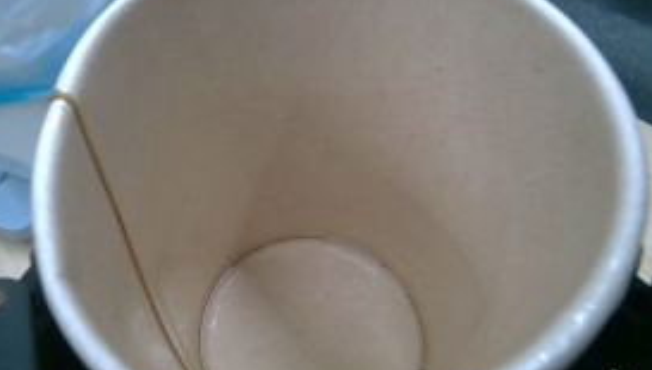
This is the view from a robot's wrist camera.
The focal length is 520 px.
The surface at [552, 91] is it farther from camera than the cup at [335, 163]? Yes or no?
no
